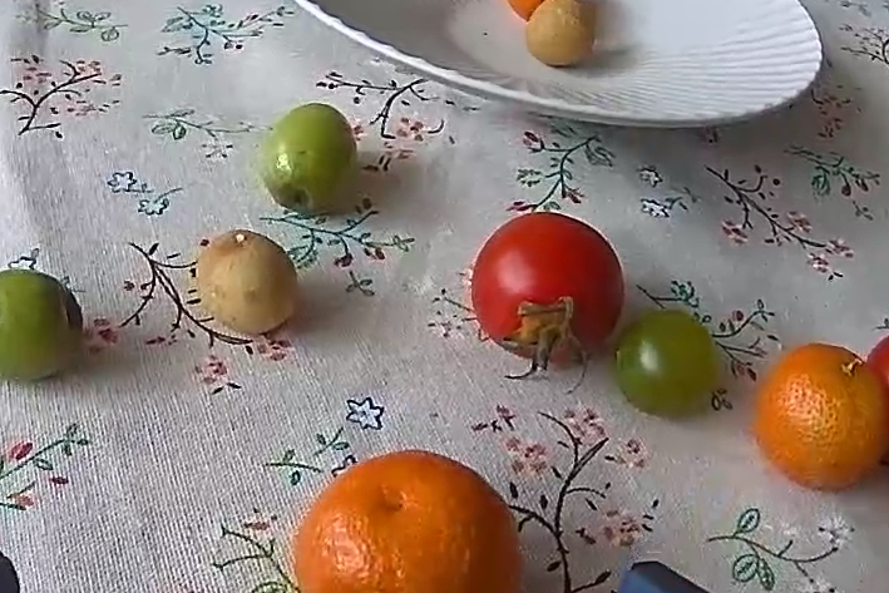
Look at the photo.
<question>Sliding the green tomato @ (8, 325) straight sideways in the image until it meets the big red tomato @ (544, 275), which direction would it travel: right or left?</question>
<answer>right</answer>
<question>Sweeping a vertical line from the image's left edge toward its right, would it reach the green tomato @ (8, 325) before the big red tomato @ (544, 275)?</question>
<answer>yes</answer>
